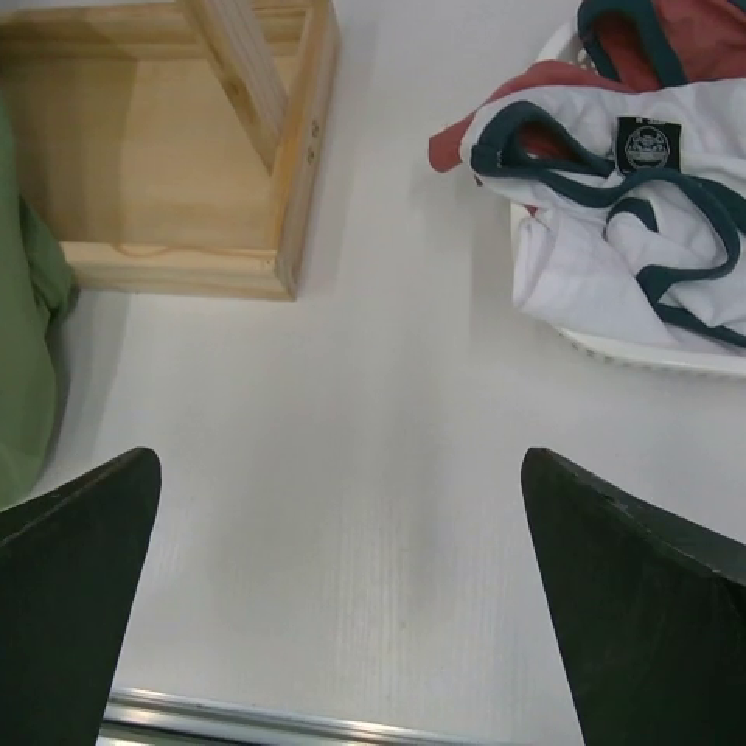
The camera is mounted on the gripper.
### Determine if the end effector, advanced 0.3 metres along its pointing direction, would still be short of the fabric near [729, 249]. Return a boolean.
False

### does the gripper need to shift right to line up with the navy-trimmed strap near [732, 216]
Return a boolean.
True

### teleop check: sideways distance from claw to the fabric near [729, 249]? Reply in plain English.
My estimate is 0.21 metres to the right.

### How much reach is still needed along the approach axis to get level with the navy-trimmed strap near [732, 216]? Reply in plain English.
0.21 metres in the pointing direction.

